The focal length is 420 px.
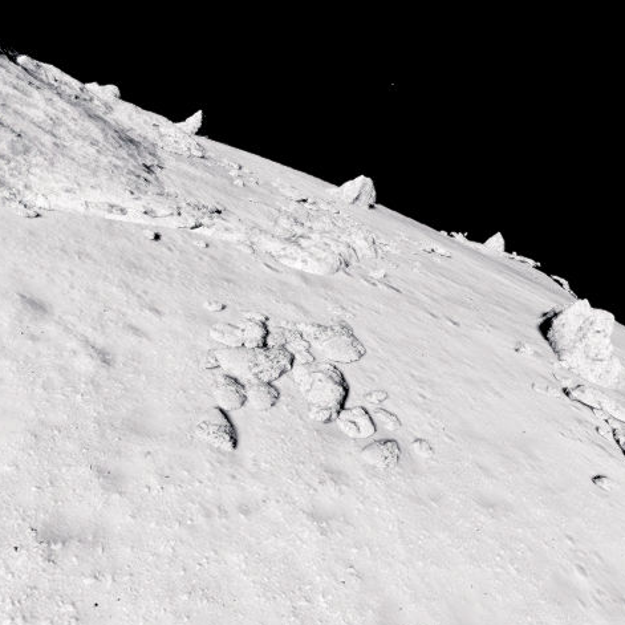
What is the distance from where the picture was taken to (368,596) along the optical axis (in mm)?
6612

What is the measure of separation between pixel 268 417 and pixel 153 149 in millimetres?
22790

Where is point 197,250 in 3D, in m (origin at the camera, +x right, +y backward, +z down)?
(-4.08, -15.76, -2.13)

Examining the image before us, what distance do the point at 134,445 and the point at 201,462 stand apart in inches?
48.5

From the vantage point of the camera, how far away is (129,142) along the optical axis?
23.6m

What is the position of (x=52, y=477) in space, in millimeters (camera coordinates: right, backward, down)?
(-4174, -6828, 2681)

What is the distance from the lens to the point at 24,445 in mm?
7161

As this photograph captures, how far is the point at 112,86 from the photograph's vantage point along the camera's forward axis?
53.0 m

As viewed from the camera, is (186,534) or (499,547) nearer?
(186,534)

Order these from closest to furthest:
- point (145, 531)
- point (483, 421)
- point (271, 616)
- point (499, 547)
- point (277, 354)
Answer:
point (271, 616), point (145, 531), point (499, 547), point (277, 354), point (483, 421)

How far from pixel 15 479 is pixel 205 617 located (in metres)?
3.65

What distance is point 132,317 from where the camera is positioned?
11.0m

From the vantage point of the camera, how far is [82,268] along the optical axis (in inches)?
482

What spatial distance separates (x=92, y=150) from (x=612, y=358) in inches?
922

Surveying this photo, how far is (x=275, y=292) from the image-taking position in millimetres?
14836

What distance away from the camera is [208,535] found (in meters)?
6.73

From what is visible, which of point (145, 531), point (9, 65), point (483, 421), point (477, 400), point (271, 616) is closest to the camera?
point (271, 616)

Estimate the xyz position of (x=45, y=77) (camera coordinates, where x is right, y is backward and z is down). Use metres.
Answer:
(-14.62, -25.83, -12.75)

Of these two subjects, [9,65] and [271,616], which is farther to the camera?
[9,65]

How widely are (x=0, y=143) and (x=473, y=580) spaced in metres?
18.6

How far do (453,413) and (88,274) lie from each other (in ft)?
35.7

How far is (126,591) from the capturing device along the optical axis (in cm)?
572

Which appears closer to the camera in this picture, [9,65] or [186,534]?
[186,534]
